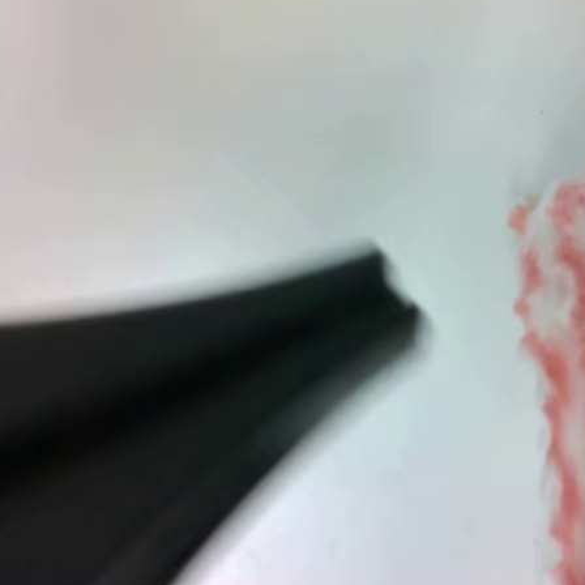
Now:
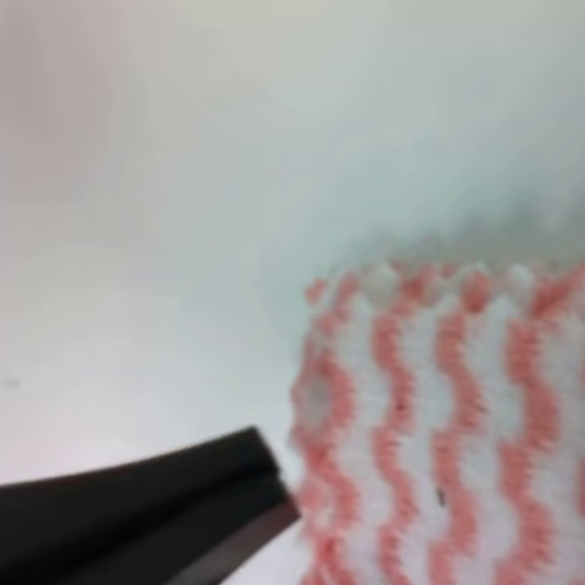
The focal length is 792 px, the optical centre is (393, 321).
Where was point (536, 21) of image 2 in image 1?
out of view
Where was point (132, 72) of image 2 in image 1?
out of view
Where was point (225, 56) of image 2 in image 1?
out of view
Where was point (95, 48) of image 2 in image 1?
out of view
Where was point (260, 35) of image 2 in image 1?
out of view
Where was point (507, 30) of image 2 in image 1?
out of view
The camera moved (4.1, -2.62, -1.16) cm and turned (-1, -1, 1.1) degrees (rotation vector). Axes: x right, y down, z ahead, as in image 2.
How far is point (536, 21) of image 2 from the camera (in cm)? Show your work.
Match in image 1: out of view, so can't triangulate
Estimated depth ≈ 14.8 cm
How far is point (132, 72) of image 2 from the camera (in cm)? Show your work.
Match in image 1: out of view, so can't triangulate
Estimated depth ≈ 21.1 cm
